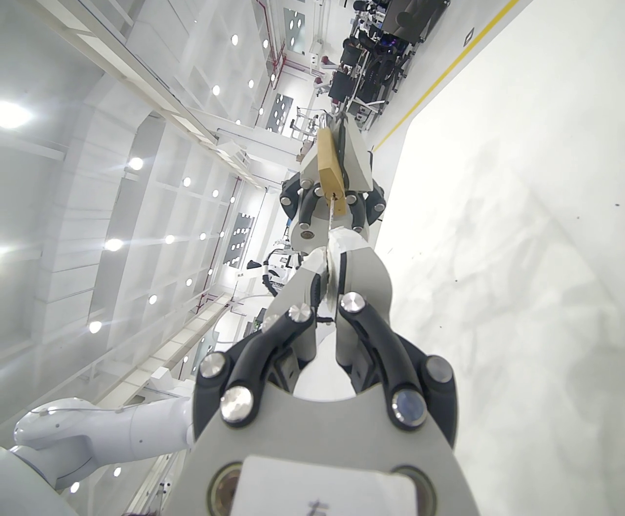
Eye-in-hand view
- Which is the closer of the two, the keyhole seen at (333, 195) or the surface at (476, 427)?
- The keyhole seen at (333, 195)
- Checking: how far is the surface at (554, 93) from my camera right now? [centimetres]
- 21.0 centimetres
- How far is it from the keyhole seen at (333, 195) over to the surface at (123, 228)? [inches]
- 181.4 inches
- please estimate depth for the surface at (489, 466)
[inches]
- 6.9 inches
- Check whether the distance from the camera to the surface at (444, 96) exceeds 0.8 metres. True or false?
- False
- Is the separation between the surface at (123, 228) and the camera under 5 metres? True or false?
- True
